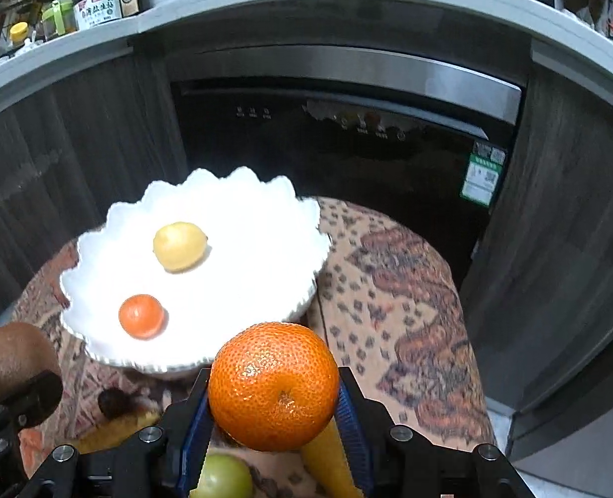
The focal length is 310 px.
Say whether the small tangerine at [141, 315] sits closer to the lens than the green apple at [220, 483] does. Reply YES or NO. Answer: NO
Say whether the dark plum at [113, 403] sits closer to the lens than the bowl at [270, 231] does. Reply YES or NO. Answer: YES
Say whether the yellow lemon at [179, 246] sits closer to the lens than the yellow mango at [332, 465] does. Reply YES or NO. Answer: NO
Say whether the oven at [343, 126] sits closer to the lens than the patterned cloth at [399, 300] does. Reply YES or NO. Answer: NO
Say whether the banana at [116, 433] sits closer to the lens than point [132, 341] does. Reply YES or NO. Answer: YES
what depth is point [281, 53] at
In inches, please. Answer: 15.3 in
